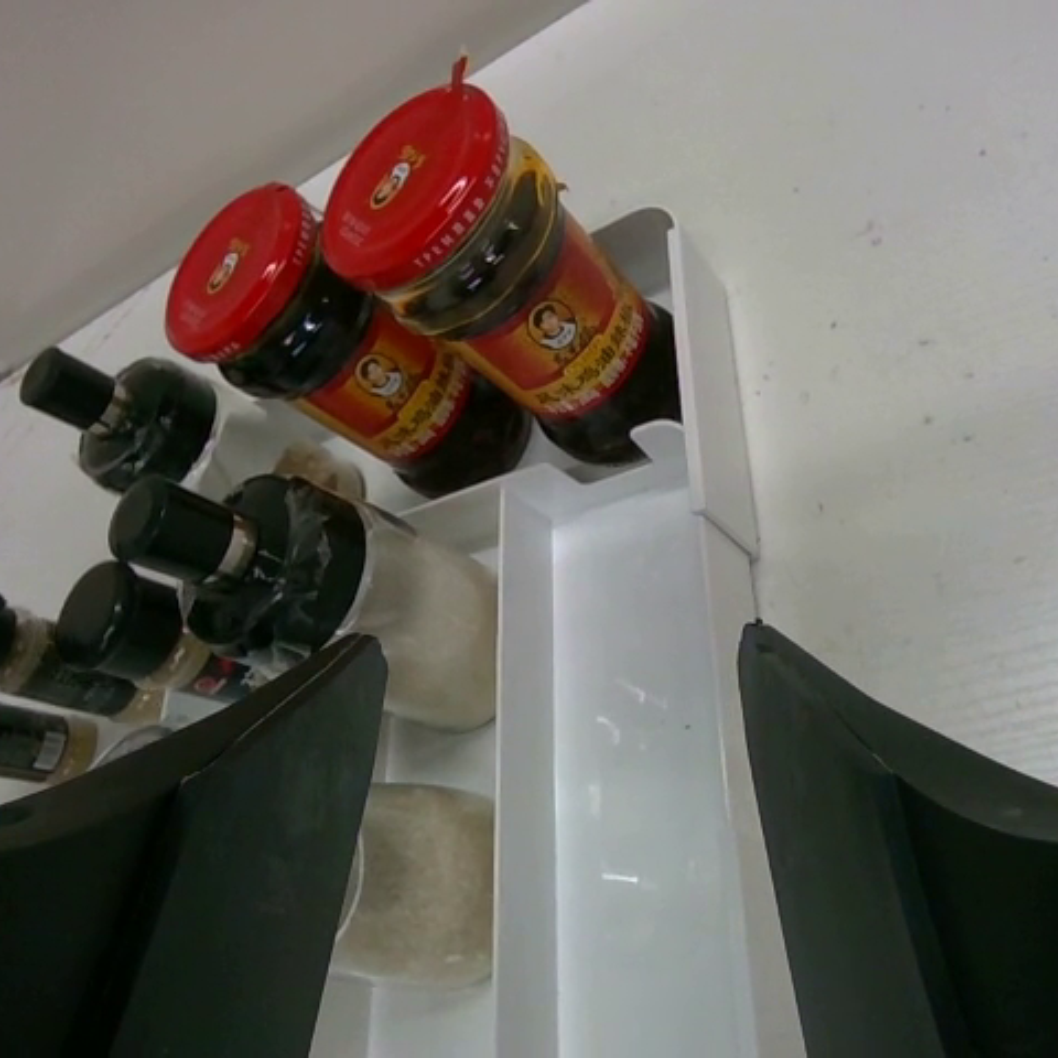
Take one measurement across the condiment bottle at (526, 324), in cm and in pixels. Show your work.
Physical size ≈ 13.7 cm
Edges: (371, 131), (634, 457)
Apparent size = √((634 − 371)² + (457 − 131)²) = 419 px
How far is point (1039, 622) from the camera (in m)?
0.240
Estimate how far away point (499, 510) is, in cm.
33.3
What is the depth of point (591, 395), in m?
0.296
